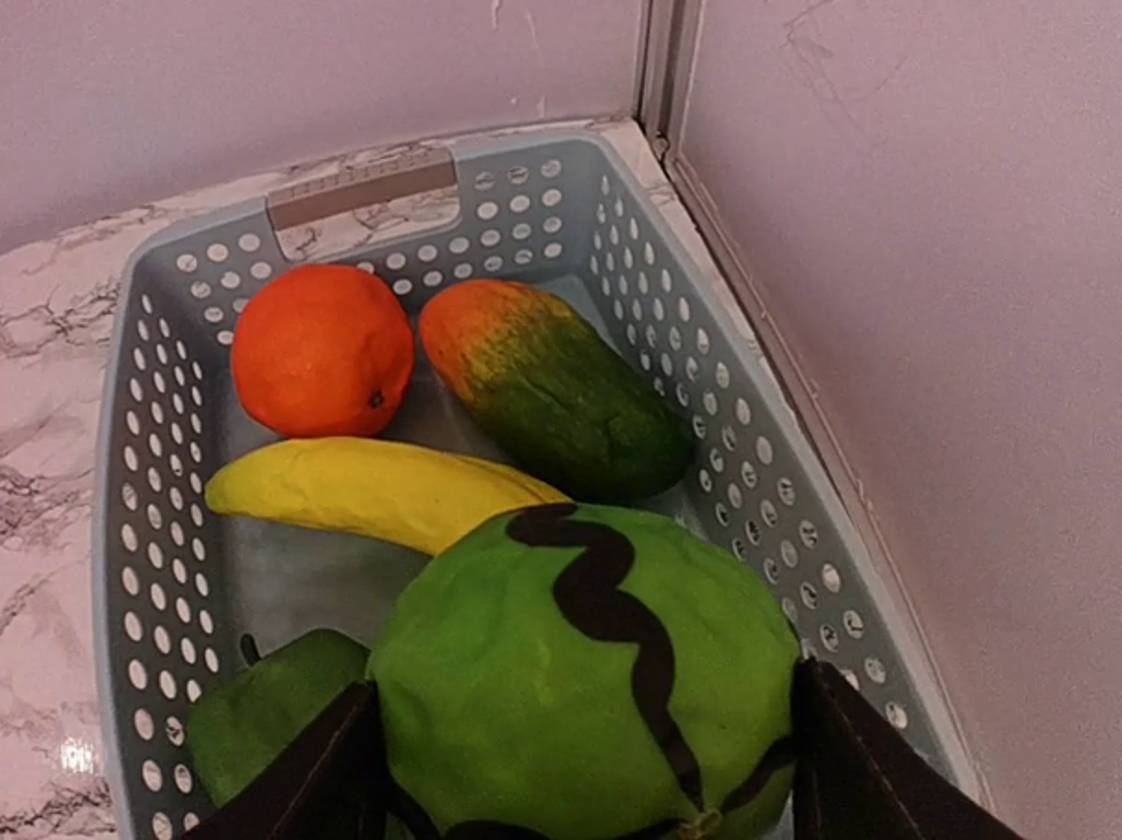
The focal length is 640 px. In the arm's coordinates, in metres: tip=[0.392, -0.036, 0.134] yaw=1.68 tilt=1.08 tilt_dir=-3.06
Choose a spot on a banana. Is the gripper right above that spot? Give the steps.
Banana: at (411, 496)
Where the gripper would land: (578, 714)
Offset right in the picture ≈ -0.046 m
Offset up in the picture ≈ 0.069 m
Picture right, in the arm's axes = (cos(yaw), sin(yaw)) = (cos(1.68), sin(1.68)) = (-0.109, 0.994)
Picture up, in the arm's axes = (-sin(yaw), cos(yaw)) = (-0.994, -0.109)
Move = offset right × picture right + offset up × picture up = -0.046 × (-0.109, 0.994) + 0.069 × (-0.994, -0.109) = (-0.064, -0.053) m
Goal = tip + move = (0.392, -0.036) + (-0.064, -0.053) = (0.328, -0.089) m
Length of the move = √((-0.064)² + (-0.053)²) = 0.083 m
Lined up (within 0.02 m)? 0.083 ≥ 0.02, so no
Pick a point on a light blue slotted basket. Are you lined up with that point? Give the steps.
Light blue slotted basket: at (556, 215)
Where the gripper would land: (578, 714)
Offset right in the picture ≈ -0.003 m
Offset up in the picture ≈ 0.220 m
Picture right, in the arm's axes = (cos(yaw), sin(yaw)) = (cos(1.68), sin(1.68)) = (-0.109, 0.994)
Picture up, in the arm's axes = (-sin(yaw), cos(yaw)) = (-0.994, -0.109)
Move = offset right × picture right + offset up × picture up = -0.003 × (-0.109, 0.994) + 0.220 × (-0.994, -0.109) = (-0.218, -0.027) m
Goal = tip + move = (0.392, -0.036) + (-0.218, -0.027) = (0.174, -0.063) m
Length of the move = √((-0.218)² + (-0.027)²) = 0.220 m
Lined up (within 0.02 m)? 0.220 ≥ 0.02, so no
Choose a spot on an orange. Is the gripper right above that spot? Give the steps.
Orange: at (321, 359)
Where the gripper would land: (578, 714)
Offset right in the picture ≈ -0.086 m
Offset up in the picture ≈ 0.122 m
Picture right, in the arm's axes = (cos(yaw), sin(yaw)) = (cos(1.68), sin(1.68)) = (-0.109, 0.994)
Picture up, in the arm's axes = (-sin(yaw), cos(yaw)) = (-0.994, -0.109)
Move = offset right × picture right + offset up × picture up = -0.086 × (-0.109, 0.994) + 0.122 × (-0.994, -0.109) = (-0.112, -0.099) m
Goal = tip + move = (0.392, -0.036) + (-0.112, -0.099) = (0.280, -0.135) m
Length of the move = √((-0.112)² + (-0.099)²) = 0.149 m
Lined up (within 0.02 m)? 0.149 ≥ 0.02, so no
